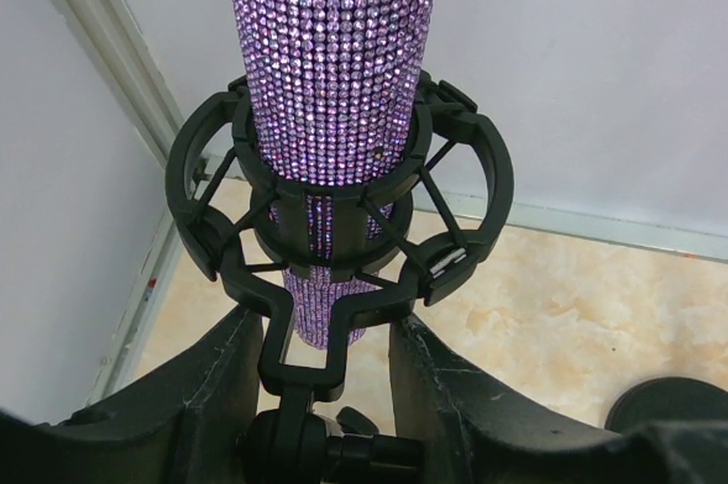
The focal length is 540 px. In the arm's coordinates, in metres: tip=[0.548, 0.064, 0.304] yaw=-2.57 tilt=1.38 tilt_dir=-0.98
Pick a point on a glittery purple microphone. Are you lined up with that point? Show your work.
Glittery purple microphone: pixel (330, 9)
Going straight down, the gripper lands at: (359, 460)
Error right in the image ≈ 0.009 m (as if seen from straight overhead; perspective puts the point's pixel left of the landing spot)
Error up in the image ≈ 0.025 m
Image right, in the arm's axes = (cos(yaw), sin(yaw)) = (cos(-2.57), sin(-2.57)) = (-0.841, -0.541)
Image up, in the arm's axes = (-sin(yaw), cos(yaw)) = (0.541, -0.841)
Move = error right * image right + error up * image up = 0.009 * (-0.841, -0.541) + 0.025 * (0.541, -0.841) = (0.006, -0.026) m
Goal = tip + move = (0.548, 0.064) + (0.006, -0.026) = (0.554, 0.038) m
Length of the move = sqrt(0.006^2 + (-0.026)^2) = 0.027 m
Lined up (within 0.02 m)? 0.027 >= 0.02, so no
